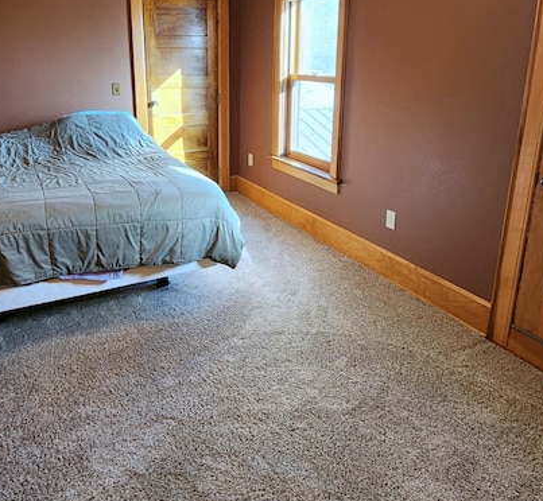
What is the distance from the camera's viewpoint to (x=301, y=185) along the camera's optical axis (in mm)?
4182

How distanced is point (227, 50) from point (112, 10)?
110 centimetres

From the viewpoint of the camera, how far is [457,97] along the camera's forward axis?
104 inches

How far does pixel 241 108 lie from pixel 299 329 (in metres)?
2.88

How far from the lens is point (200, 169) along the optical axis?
5068 mm

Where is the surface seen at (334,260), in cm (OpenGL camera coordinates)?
(45, -6, -364)

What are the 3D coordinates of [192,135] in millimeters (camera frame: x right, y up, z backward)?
(-784, 1141, -4895)

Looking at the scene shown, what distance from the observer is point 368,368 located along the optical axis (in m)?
2.44

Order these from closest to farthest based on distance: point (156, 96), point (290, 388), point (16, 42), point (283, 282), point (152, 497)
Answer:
point (152, 497), point (290, 388), point (283, 282), point (16, 42), point (156, 96)

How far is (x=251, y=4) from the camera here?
4.46m

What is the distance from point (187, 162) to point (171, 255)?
238cm

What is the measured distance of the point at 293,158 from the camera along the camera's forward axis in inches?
172

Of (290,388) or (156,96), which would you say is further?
(156,96)

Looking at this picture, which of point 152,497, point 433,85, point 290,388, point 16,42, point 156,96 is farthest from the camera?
point 156,96

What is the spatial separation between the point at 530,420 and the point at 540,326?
1.67 ft

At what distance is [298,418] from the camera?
2120 mm

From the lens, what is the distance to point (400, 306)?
3.02 m

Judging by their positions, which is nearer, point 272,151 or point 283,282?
point 283,282

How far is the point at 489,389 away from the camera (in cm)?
232

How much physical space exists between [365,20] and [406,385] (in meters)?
2.23

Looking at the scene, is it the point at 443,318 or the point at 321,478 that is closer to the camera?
the point at 321,478

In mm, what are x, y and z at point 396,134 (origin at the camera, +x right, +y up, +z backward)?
(776, 728, -3108)

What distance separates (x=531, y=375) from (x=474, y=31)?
1.68m
